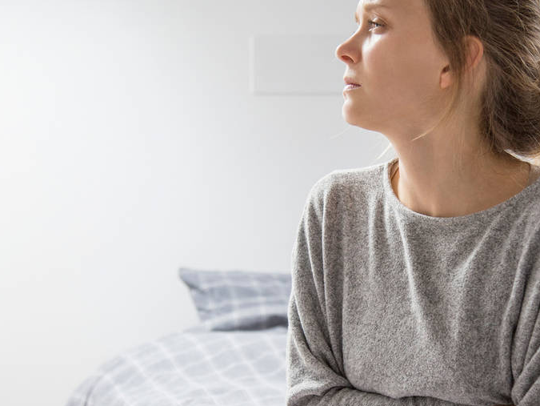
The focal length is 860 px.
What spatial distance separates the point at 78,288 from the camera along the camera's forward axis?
9.47ft

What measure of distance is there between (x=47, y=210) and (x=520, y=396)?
208 centimetres

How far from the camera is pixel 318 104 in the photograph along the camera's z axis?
9.92ft

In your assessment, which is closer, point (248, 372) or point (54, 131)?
point (248, 372)

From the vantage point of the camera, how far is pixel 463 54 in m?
1.16

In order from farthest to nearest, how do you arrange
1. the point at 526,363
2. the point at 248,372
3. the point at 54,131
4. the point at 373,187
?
1. the point at 54,131
2. the point at 248,372
3. the point at 373,187
4. the point at 526,363

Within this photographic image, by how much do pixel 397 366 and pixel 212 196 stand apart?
1.85m

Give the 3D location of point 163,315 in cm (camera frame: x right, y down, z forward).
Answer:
(-37, 39, 296)

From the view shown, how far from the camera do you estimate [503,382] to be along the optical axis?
1095 millimetres

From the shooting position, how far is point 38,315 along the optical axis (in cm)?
286

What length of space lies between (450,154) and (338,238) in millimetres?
215

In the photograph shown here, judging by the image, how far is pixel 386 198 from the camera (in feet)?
4.15

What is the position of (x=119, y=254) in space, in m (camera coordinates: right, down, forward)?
(-0.51, 0.17, 2.91)

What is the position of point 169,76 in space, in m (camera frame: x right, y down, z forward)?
(-0.34, -0.42, 2.91)

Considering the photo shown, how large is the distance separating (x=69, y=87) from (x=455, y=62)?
1.92 metres

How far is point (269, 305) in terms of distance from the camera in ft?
8.60

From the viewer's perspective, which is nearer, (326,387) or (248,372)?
(326,387)

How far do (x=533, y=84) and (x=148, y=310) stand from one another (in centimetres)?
201

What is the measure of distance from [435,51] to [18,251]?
6.59 feet

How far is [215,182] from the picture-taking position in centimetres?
296

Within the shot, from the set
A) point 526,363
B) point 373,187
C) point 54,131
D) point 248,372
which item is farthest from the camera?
point 54,131

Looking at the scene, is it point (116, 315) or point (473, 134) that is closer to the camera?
point (473, 134)

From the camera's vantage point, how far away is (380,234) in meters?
1.24
